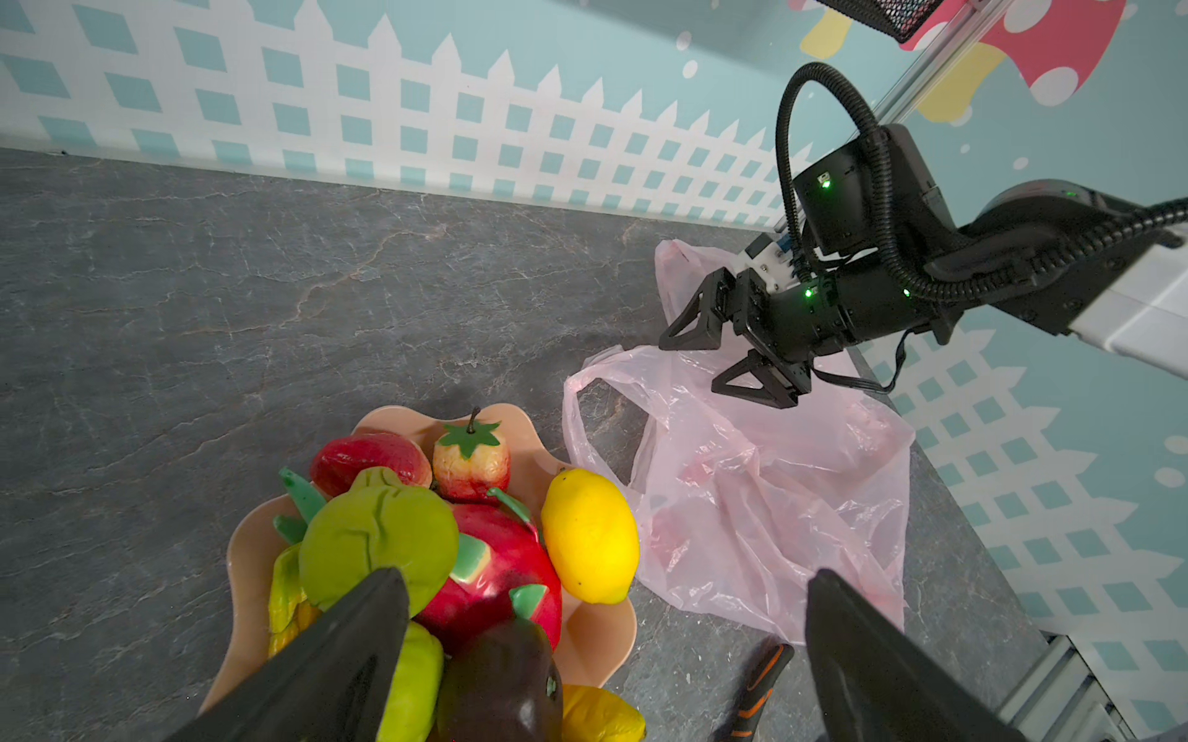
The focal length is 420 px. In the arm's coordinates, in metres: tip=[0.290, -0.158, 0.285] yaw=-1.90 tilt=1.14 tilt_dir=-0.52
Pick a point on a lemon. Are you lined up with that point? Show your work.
Lemon: pixel (591, 532)
Spot straight below the gripper: (485, 647)
Error right in the picture ~ 0.063 m
Error up in the picture ~ 0.062 m
Picture right, in the arm's axes = (cos(yaw), sin(yaw)) = (cos(-1.90), sin(-1.90)) = (-0.323, -0.946)
Picture up, in the arm's axes = (-sin(yaw), cos(yaw)) = (0.946, -0.323)
Move = error right * picture right + error up * picture up = 0.063 * (-0.323, -0.946) + 0.062 * (0.946, -0.323) = (0.038, -0.080) m
New position = tip + move = (0.290, -0.158) + (0.038, -0.080) = (0.328, -0.238) m
Length of the move = sqrt(0.038**2 + (-0.080)**2) = 0.089 m
Lined up (within 0.02 m)? 0.089 >= 0.02, so no
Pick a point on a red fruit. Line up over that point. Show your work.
Red fruit: pixel (361, 452)
Spot straight below the gripper: (485, 647)
Error right in the picture ~ -0.087 m
Error up in the picture ~ 0.096 m
Picture right, in the arm's axes = (cos(yaw), sin(yaw)) = (cos(-1.90), sin(-1.90)) = (-0.323, -0.946)
Picture up, in the arm's axes = (-sin(yaw), cos(yaw)) = (0.946, -0.323)
Move = error right * picture right + error up * picture up = -0.087 * (-0.323, -0.946) + 0.096 * (0.946, -0.323) = (0.119, 0.051) m
New position = tip + move = (0.290, -0.158) + (0.119, 0.051) = (0.409, -0.107) m
Length of the move = sqrt(0.119**2 + 0.051**2) = 0.129 m
Lined up already (within 0.02 m)? 0.129 >= 0.02, so no
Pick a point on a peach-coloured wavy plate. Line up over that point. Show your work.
Peach-coloured wavy plate: pixel (596, 645)
Spot straight below the gripper: (485, 647)
Error right in the picture ~ 0.089 m
Error up in the picture ~ 0.007 m
Picture right, in the arm's axes = (cos(yaw), sin(yaw)) = (cos(-1.90), sin(-1.90)) = (-0.323, -0.946)
Picture up, in the arm's axes = (-sin(yaw), cos(yaw)) = (0.946, -0.323)
Move = error right * picture right + error up * picture up = 0.089 * (-0.323, -0.946) + 0.007 * (0.946, -0.323) = (-0.022, -0.086) m
New position = tip + move = (0.290, -0.158) + (-0.022, -0.086) = (0.268, -0.244) m
Length of the move = sqrt((-0.022)**2 + (-0.086)**2) = 0.089 m
Lined up already (within 0.02 m)? 0.089 >= 0.02, so no
